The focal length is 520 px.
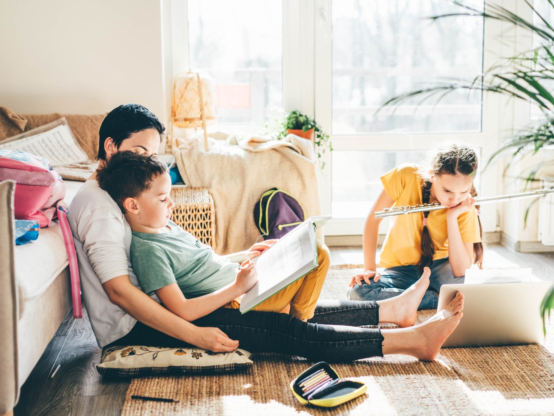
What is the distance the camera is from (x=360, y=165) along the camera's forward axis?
3081 millimetres

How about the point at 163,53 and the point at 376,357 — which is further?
the point at 163,53

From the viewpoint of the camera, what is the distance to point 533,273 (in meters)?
2.51

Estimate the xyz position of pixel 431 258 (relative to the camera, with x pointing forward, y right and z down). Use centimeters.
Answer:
(197, 58, 19)

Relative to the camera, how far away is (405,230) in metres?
1.99

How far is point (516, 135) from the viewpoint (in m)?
1.00

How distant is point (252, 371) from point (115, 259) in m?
0.50

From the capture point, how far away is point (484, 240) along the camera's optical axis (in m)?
2.05

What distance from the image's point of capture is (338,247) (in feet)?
10.0

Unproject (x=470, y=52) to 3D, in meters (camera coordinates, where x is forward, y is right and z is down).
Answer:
(3.01, 1.12, -0.90)

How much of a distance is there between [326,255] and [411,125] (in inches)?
68.8

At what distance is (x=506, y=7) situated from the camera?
293 centimetres

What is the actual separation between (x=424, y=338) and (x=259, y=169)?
1.30 metres

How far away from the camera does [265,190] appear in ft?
8.39

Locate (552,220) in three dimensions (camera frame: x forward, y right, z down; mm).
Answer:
(2772, 1464, 64)

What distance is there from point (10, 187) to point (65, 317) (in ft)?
1.81

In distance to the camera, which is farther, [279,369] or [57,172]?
[57,172]

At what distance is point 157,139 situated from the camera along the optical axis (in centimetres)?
159

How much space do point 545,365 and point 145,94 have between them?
2.23 meters

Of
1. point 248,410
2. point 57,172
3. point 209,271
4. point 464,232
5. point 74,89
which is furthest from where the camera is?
point 74,89

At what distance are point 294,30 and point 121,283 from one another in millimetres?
2057

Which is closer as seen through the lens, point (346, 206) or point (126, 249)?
point (126, 249)

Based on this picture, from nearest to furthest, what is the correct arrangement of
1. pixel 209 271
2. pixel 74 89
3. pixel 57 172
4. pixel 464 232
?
1. pixel 209 271
2. pixel 464 232
3. pixel 57 172
4. pixel 74 89
